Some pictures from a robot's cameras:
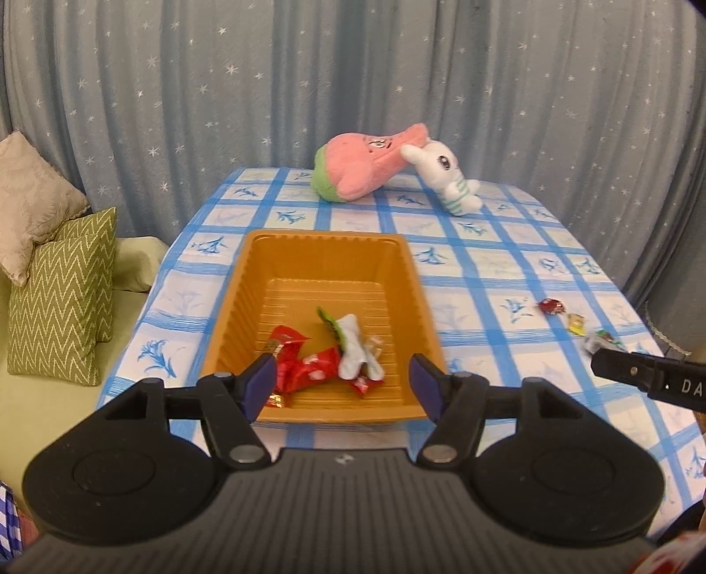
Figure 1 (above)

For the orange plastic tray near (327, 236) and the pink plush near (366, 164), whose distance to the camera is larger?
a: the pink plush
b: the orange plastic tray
a
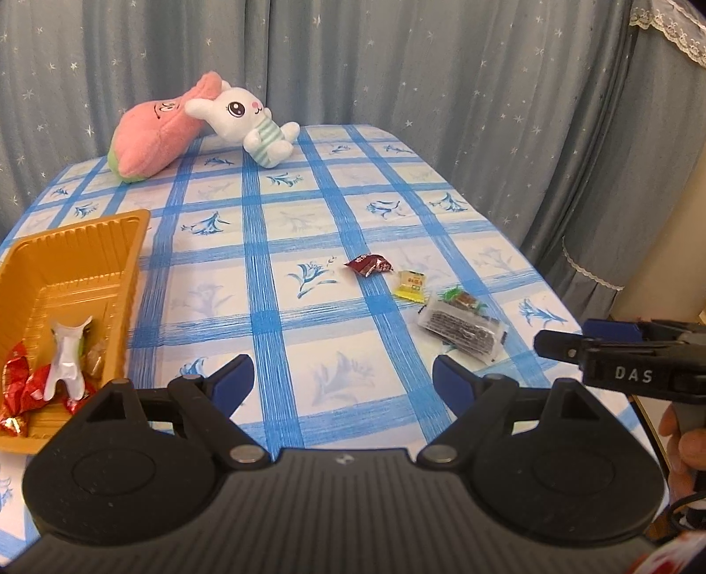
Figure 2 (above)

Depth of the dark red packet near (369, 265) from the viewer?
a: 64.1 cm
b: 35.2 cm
b
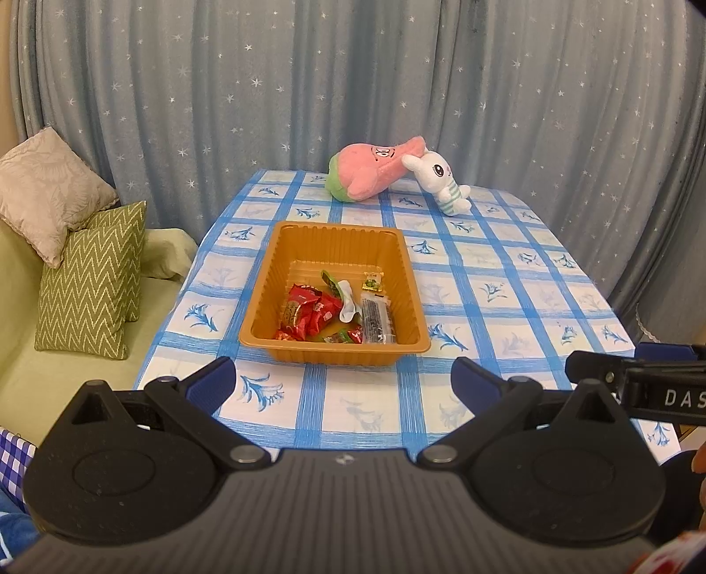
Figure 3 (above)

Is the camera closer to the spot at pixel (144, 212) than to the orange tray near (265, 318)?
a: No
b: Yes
a
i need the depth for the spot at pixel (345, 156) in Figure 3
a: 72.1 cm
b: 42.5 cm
a
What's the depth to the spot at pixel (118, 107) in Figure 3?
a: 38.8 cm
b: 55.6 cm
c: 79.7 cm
c
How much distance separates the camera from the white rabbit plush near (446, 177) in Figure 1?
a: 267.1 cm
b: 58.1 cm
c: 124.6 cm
b
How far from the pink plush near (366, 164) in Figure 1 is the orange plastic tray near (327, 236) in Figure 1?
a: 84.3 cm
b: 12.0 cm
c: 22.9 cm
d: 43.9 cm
c
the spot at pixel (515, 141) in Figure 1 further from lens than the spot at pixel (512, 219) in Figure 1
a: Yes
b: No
a
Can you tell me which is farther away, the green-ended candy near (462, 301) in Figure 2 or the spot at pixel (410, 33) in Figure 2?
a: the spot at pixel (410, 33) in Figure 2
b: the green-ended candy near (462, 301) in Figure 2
a
